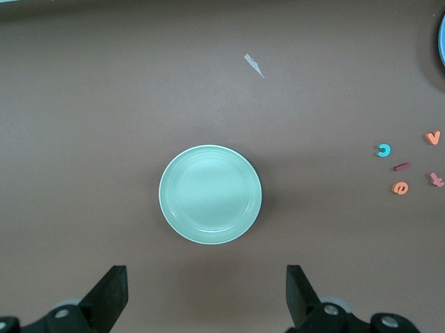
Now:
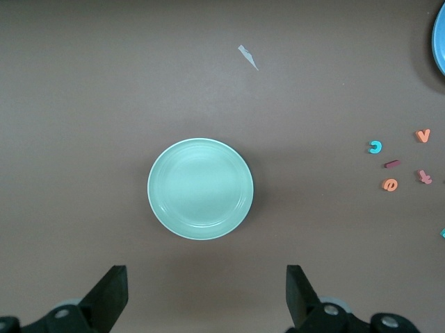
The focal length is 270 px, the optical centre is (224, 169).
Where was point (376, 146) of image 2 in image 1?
[385, 149]
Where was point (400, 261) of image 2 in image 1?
[413, 266]
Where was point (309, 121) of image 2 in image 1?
[316, 125]
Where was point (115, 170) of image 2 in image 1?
[128, 177]
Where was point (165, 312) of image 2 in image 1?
[177, 316]
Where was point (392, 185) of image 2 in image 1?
[402, 188]
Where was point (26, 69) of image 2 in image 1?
[45, 83]
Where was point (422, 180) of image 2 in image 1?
[434, 182]
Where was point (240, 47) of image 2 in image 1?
[246, 56]
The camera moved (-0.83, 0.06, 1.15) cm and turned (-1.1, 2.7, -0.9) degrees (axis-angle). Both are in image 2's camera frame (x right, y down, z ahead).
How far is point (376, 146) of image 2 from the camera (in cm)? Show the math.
Match in image 1: (385, 149)
Lens distortion: small
With the camera's turn undone = (385, 149) rotated by (1.1, -2.7, 0.9) degrees = (369, 147)
Disparity in x = 369 - 376 = -7 px, too small to triangulate
Depth by eye: about 51.4 cm
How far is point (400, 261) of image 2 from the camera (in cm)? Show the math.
Match in image 1: (413, 266)
Lens distortion: small
With the camera's turn undone = (413, 266) rotated by (1.1, -2.7, 0.9) degrees = (392, 260)
Disparity in x = 392 - 400 = -8 px, too small to triangulate
Depth by eye: about 56.1 cm
